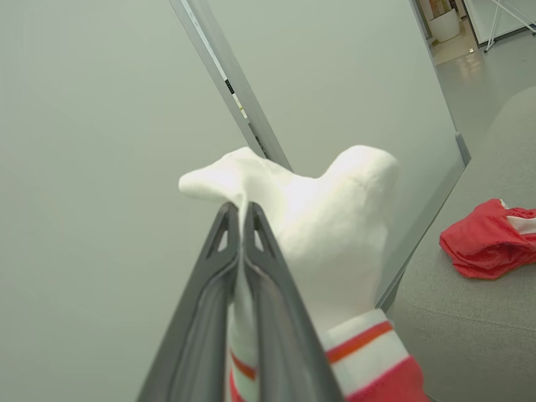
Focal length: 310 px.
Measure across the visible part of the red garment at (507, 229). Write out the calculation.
True size ~ 11.4 cm
Endpoints: (500, 200), (516, 267)
Apparent size = sqrt((516 - 500)**2 + (267 - 200)**2) = 69 px
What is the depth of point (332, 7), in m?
0.870
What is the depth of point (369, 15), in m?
0.959
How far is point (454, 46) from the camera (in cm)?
347.2
